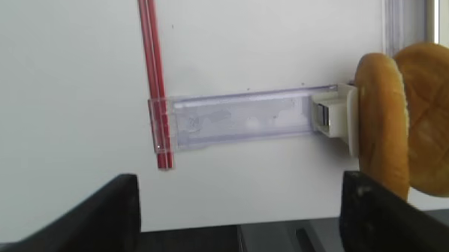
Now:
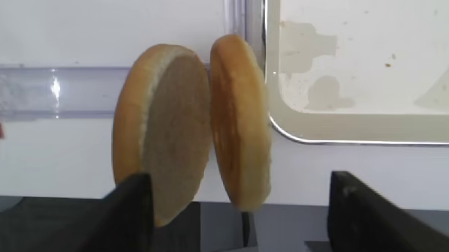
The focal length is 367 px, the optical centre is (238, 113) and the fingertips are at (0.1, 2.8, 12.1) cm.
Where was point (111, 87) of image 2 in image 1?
[281, 108]
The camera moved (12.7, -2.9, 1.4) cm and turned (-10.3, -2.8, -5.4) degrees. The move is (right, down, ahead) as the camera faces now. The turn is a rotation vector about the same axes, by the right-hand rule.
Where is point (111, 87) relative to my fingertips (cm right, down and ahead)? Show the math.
In image 1: (281, 108)
Lens distortion: small
Without the rotation = (281, 108) rotated by (10.3, 2.8, 5.4) degrees = (304, 46)
Parallax in x = 304 − 111 = 193 px
Pixels from centre = 304 − 238 = 66 px
Depth = (focal length × move right − pixels from centre × move ahead) / parallax = (367 × 12.7 − 66 × 1.4) / 193 = (4660.9 − 92.4) / 193 = 4568.5 / 193 = 23.7 cm
Right of the camera = (x − centre x) × depth / focal length = (111 − 238) × 23.7 / 367 = -8.2 cm
Down from the camera = (y − centre y) × depth / focal length = (87 − 113) × 23.7 / 367 = -1.7 cm
Offset = (right, down, depth) − fingertips = (-8.2, -1.7, 23.7) − (0.1, 2.8, 12.1) = (-8.3, -4.5, 11.6) cm
Would closing now pinch that exact spot? no
